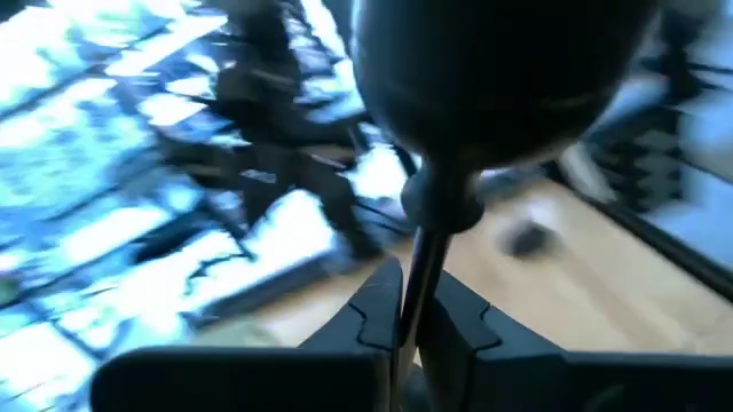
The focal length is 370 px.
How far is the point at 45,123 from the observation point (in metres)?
2.636

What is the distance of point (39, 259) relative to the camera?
2.474m

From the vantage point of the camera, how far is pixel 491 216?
62.3cm

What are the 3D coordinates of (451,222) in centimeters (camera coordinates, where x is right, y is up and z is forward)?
(1.5, -0.2, 6.6)

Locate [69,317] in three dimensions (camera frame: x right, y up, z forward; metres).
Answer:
(-2.027, -0.728, 2.472)

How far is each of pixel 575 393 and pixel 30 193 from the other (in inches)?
147.74

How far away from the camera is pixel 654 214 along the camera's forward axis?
482mm

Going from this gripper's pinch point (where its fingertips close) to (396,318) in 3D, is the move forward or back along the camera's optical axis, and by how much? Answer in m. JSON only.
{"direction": "back", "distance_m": 0.040}

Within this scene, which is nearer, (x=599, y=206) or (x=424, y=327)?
(x=424, y=327)

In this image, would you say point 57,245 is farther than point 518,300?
Yes

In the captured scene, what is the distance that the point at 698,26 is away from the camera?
0.539m

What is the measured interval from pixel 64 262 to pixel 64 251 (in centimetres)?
14.8

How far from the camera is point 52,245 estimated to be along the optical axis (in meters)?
2.722

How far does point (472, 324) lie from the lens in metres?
0.066

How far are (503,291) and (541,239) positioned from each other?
0.345ft

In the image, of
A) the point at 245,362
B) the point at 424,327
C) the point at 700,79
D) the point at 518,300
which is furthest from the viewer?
the point at 700,79

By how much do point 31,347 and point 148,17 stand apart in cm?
241.5

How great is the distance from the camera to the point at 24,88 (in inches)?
102.26

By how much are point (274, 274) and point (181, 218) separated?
1.840 metres

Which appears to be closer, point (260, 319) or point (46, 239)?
point (260, 319)

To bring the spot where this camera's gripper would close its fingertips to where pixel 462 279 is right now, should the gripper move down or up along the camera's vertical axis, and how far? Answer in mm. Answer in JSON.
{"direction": "down", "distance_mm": 82}

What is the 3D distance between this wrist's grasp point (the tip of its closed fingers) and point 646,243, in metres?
0.476

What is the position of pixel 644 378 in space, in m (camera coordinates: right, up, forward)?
(0.026, -0.016, 0.034)

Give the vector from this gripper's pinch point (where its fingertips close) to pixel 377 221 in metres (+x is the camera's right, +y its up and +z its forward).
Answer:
(0.003, -0.002, 0.554)

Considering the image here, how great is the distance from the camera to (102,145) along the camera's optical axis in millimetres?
2733

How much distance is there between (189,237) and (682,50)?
2.487 meters

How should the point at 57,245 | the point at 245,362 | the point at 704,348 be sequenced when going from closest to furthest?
the point at 245,362
the point at 704,348
the point at 57,245
